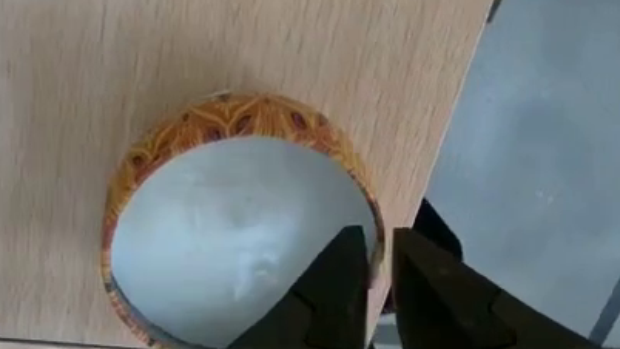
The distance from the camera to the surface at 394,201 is 5.7 inches.
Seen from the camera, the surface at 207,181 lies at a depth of 4.0 inches.
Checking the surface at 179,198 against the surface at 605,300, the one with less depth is the surface at 179,198.
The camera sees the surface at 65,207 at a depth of 5.1 inches.
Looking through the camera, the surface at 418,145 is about 5.4 inches away.
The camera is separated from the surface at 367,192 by 4.0 inches.
